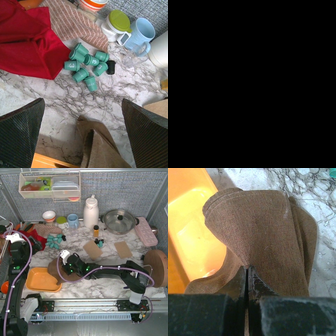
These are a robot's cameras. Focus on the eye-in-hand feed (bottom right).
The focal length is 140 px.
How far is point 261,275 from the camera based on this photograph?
0.517 ft

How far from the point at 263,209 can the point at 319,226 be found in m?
0.127

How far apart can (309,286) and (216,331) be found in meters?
0.226

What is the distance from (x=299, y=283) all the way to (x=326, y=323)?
0.153 meters

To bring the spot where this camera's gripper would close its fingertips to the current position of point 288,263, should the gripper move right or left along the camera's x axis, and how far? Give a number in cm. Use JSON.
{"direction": "right", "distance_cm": 5.4}

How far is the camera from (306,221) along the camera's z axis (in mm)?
236

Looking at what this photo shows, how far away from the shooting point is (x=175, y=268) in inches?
10.33

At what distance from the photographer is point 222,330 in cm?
3.4

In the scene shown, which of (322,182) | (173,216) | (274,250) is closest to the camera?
(274,250)

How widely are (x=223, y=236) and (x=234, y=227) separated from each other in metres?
0.015

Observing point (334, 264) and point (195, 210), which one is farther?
point (195, 210)

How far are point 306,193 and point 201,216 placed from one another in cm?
21.4

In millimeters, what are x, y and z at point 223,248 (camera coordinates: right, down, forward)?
(-55, -6, 262)

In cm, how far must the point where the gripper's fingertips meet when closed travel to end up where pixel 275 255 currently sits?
4.6

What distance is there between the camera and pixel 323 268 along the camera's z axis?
0.232 metres

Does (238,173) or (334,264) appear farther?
(238,173)

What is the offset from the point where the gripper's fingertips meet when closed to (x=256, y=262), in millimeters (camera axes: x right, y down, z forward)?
(14, -7, 8)

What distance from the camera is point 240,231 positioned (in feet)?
0.497

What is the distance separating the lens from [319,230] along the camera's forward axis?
245 millimetres

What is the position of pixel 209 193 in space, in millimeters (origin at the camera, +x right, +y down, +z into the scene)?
(-90, -124, 287)

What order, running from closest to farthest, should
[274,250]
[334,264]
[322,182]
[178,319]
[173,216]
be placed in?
[178,319] < [274,250] < [334,264] < [322,182] < [173,216]

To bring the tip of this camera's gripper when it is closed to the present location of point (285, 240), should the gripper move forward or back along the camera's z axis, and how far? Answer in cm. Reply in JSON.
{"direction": "forward", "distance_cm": 3.3}

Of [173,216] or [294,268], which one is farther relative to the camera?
[173,216]

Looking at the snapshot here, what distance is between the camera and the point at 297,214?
0.238 m

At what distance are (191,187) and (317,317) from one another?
1.091 ft

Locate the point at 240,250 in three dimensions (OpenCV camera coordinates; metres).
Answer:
(-0.012, -0.002, 0.144)

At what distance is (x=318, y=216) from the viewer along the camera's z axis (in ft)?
0.821
